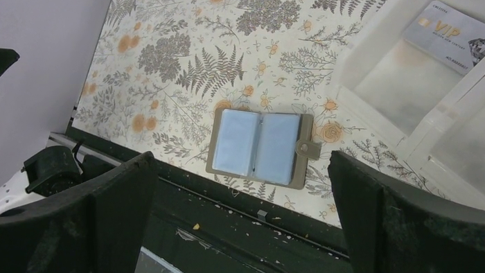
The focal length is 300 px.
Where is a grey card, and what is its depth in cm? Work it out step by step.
Pixel: (448, 34)
Endpoints: (438, 59), (466, 15)
Apparent size = √((466 - 438)² + (59 - 15)²) = 52 px
True size ≈ 5.6 cm
Distance = focal length × true size / apparent size = 300 × 5.6 / 52 = 32.3 cm
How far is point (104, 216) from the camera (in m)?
0.094
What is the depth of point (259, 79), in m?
0.479
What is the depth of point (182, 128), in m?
0.547
